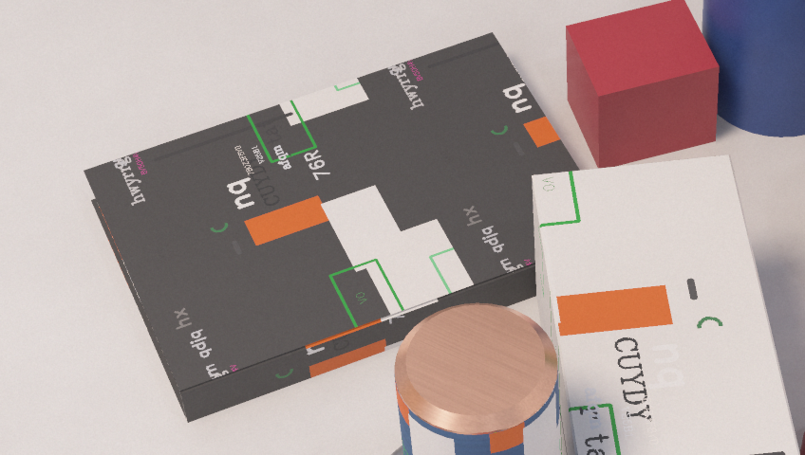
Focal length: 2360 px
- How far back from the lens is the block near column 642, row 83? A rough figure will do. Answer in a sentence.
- The block near column 642, row 83 sits 960 millimeters from the camera.
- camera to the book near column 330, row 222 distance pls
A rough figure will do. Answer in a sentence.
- The picture puts the book near column 330, row 222 at a depth of 957 millimeters.
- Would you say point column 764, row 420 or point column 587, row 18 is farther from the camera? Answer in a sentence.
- Comparing point column 764, row 420 with point column 587, row 18, the object at greater depth is point column 587, row 18.
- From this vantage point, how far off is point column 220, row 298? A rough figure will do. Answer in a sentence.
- The depth of point column 220, row 298 is 935 millimeters.
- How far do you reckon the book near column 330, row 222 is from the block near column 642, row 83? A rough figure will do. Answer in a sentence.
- The estimated distance from the block near column 642, row 83 to the book near column 330, row 222 is 138 millimeters.
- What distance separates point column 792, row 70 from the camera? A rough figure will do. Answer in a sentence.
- The range from the camera to point column 792, row 70 is 966 millimeters.
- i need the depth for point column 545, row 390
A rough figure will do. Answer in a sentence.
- The range from the camera to point column 545, row 390 is 755 millimeters.
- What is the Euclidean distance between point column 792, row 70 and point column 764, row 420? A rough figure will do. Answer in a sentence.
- The estimated distance from point column 764, row 420 to point column 792, row 70 is 206 millimeters.
